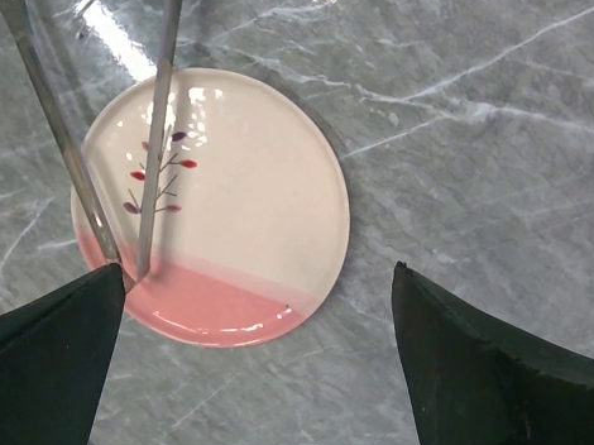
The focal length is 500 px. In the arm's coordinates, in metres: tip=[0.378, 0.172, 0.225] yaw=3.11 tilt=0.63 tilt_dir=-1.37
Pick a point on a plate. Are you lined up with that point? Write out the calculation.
Plate: at (253, 226)
Where the gripper would land, going straight down: (316, 166)
Offset right in the picture ≈ -0.046 m
Offset up in the picture ≈ -0.046 m
Picture right, in the arm's axes = (cos(yaw), sin(yaw)) = (cos(3.11), sin(3.11)) = (-1.000, 0.032)
Picture up, in the arm's axes = (-sin(yaw), cos(yaw)) = (-0.032, -1.000)
Move = offset right · picture right + offset up · picture up = -0.046 · (-1.000, 0.032) + (-0.046) · (-0.032, -1.000) = (0.047, 0.045) m
Goal = tip + move = (0.378, 0.172) + (0.047, 0.045) = (0.425, 0.217) m
Distance to move = √(0.047² + 0.045²) = 0.065 m
Lined up (within 0.02 m)? 0.065 ≥ 0.02, so no
